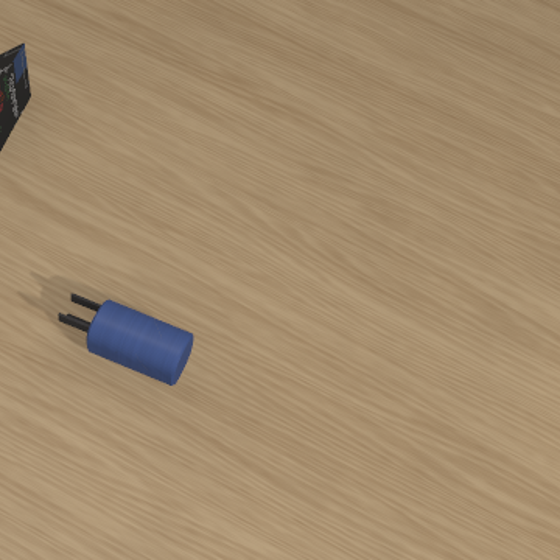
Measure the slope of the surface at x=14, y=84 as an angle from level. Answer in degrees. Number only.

90

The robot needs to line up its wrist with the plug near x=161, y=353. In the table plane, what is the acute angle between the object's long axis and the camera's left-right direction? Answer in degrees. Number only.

21

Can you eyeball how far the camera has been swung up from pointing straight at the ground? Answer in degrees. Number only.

33

